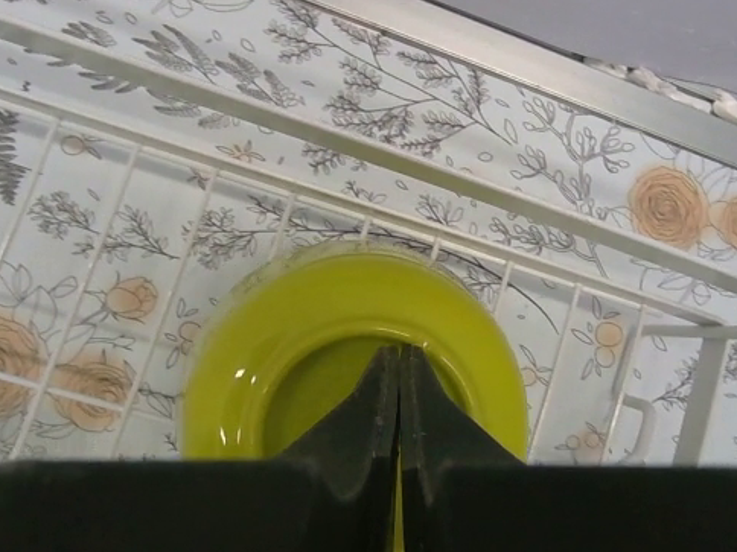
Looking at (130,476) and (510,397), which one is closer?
(130,476)

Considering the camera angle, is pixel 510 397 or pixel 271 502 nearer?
pixel 271 502

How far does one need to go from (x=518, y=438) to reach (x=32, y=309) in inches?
7.45

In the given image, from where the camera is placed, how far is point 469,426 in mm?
92

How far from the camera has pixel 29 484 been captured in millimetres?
34

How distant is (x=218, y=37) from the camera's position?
0.255 meters

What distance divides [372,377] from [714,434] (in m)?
0.215

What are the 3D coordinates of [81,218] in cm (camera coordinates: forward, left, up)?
(24.1, 11.3, 2.3)

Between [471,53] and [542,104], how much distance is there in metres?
0.041

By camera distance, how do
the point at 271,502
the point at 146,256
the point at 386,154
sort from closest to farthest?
the point at 271,502 → the point at 386,154 → the point at 146,256

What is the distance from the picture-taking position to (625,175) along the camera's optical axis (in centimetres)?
26.6

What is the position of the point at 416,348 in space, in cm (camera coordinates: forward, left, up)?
(14.0, -1.1, -1.7)

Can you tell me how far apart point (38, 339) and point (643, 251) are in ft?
0.712

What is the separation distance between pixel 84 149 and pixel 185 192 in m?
0.042

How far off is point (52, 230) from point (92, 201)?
0.061ft

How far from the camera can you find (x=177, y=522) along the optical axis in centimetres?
3.3

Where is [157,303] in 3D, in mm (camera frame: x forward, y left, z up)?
(241, 83, -11)

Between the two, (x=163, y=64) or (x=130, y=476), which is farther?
(x=163, y=64)

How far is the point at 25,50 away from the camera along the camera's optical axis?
246 mm

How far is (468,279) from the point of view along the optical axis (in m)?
0.254

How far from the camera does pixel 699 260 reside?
15.0 cm

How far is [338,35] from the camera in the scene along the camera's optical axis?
260 mm

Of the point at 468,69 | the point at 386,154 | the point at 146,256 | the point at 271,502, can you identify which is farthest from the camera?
the point at 468,69
